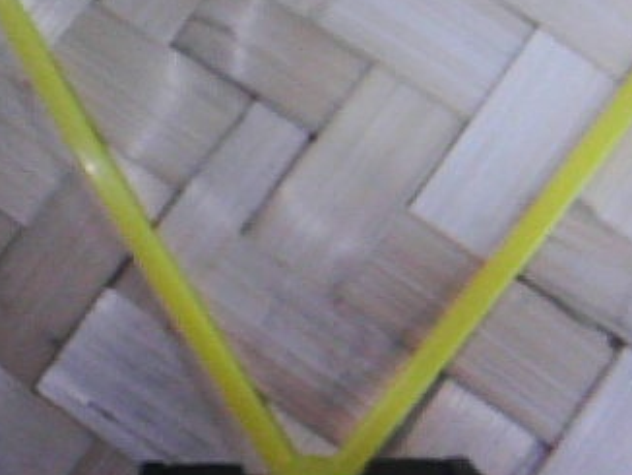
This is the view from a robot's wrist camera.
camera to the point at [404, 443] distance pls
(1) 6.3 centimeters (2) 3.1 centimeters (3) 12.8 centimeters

(3)

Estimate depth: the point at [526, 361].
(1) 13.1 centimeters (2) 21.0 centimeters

(1)

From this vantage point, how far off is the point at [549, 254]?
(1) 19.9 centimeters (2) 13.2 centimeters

(2)

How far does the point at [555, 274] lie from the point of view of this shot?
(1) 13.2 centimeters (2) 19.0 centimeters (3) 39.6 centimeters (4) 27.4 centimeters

(1)

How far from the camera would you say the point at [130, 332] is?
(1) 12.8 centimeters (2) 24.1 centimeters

(1)

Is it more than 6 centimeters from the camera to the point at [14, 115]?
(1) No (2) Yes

(2)

